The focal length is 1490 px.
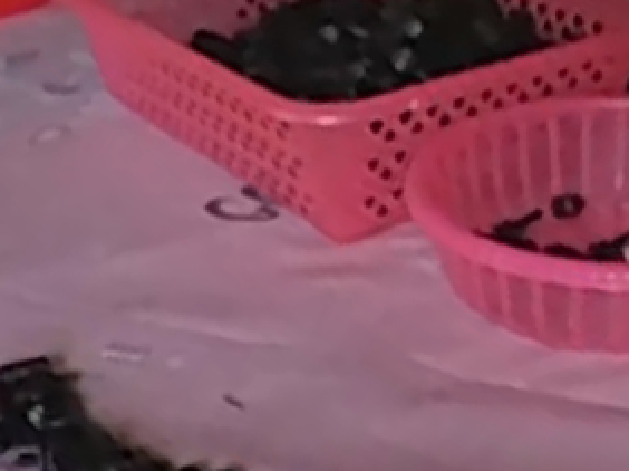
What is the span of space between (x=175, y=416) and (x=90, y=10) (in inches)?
11.80

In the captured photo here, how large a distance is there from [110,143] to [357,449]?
32.1cm

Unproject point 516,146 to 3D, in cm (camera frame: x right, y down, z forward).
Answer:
(9.0, -4.0, 66.5)

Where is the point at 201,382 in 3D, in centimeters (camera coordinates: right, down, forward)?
(-4.3, 5.6, 56.0)

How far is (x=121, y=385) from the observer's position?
0.565 m

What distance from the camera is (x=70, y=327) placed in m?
0.598

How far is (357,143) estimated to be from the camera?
2.039ft

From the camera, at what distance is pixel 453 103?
63.8 centimetres

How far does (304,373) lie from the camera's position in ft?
1.821

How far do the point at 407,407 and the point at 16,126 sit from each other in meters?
0.364

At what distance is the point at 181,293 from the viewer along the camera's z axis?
0.628 m

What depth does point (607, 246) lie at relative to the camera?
62.8 cm

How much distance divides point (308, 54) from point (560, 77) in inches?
4.72

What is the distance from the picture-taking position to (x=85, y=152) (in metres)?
0.769

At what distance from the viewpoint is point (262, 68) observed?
691mm

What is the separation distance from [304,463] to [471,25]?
0.942ft

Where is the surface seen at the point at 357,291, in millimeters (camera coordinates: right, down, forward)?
(18, 23, 615)

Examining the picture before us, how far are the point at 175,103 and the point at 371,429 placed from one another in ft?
0.889
